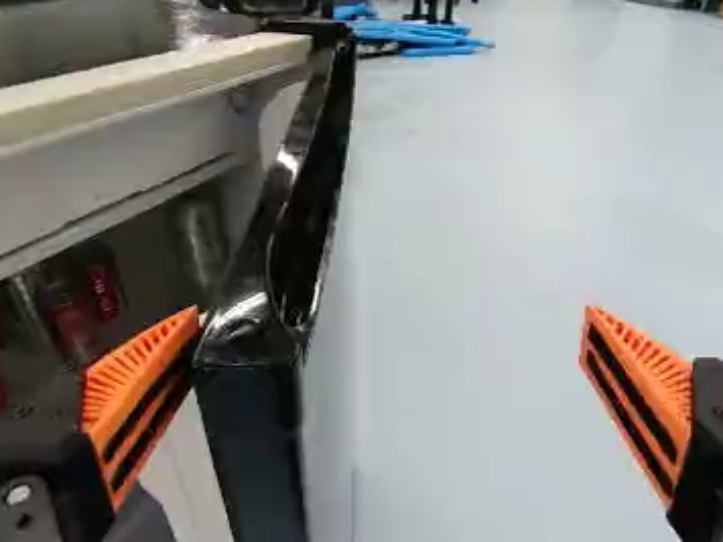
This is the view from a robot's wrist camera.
I need to know: is the spot at x=7, y=264 over 20 centimeters from the camera? (yes/no) -> Yes
Do you think the spot at x=573, y=175 or the spot at x=492, y=234 is closer to the camera? Use a full sentence. -> For the spot at x=573, y=175 versus the spot at x=492, y=234, closer to the camera is the spot at x=492, y=234.
I need to know: is the spot at x=634, y=43 over 200 centimeters from the camera? (yes/no) -> Yes
How much is the distance from the spot at x=7, y=264 to the spot at x=130, y=45? Use a full sentence. -> The Euclidean distance from the spot at x=7, y=264 to the spot at x=130, y=45 measures 22 centimeters.
Estimate how far from the lens the spot at x=650, y=199 is. Use a full sentence. -> The distance from the camera to the spot at x=650, y=199 is 181 centimeters.
distance from camera to the spot at x=455, y=90? Use a full sentence. -> The distance from the camera to the spot at x=455, y=90 is 278 centimeters.
What's the depth of the spot at x=130, y=45 in this frame? Use a full sentence. -> From where the picture was taken, the spot at x=130, y=45 is about 44 centimeters away.
